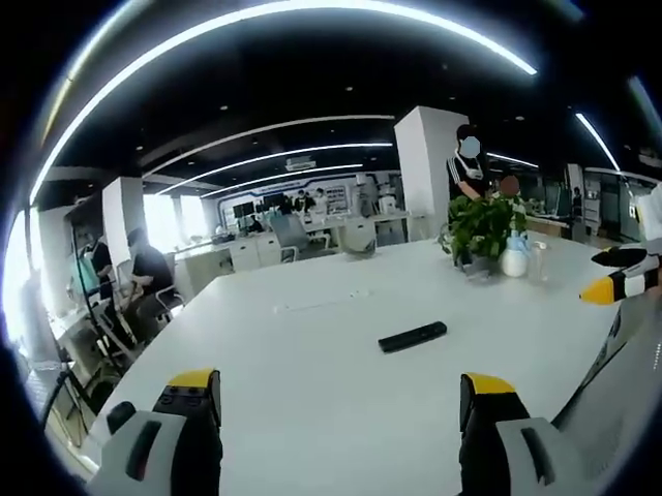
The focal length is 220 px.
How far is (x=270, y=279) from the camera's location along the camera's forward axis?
37.76 inches

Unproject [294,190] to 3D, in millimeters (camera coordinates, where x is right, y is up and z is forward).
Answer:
(-1268, 1980, 5453)

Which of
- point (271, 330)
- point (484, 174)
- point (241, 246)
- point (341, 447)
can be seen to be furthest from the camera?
point (241, 246)

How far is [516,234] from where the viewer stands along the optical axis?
0.575 metres

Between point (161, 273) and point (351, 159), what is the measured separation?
5.047 metres

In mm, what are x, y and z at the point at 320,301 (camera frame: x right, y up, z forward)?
(-69, -111, 671)

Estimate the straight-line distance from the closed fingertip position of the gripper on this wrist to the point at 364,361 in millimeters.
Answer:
293

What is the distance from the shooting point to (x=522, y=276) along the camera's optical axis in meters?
0.570

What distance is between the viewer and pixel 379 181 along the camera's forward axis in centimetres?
556.9

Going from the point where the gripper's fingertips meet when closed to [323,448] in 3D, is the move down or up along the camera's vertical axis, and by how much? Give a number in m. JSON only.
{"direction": "down", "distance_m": 0.190}

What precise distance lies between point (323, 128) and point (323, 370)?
4.617m

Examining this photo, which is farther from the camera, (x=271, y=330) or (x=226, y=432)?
(x=271, y=330)

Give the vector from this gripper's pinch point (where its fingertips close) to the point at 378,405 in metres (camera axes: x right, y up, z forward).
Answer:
(0.056, -0.160, 0.152)

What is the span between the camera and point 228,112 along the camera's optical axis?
7.989ft

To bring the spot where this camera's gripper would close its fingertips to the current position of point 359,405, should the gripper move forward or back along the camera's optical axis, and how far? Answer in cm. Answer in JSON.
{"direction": "forward", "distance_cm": 15.8}

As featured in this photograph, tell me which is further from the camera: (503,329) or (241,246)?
(241,246)

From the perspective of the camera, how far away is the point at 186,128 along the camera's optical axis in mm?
2399

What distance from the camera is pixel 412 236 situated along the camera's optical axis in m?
3.079

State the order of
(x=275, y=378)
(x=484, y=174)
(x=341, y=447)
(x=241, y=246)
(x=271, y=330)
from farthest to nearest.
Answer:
(x=241, y=246) > (x=484, y=174) > (x=271, y=330) > (x=275, y=378) > (x=341, y=447)

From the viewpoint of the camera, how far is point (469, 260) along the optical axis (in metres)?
0.703

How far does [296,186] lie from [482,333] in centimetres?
577.2

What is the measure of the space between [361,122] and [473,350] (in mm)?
4585

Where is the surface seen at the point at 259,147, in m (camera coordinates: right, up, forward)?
(-1.829, 2.604, 4.054)

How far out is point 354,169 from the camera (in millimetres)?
5615

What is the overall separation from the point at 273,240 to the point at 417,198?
2131 mm

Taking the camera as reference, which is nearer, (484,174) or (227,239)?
(484,174)

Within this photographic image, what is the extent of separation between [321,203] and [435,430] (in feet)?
16.590
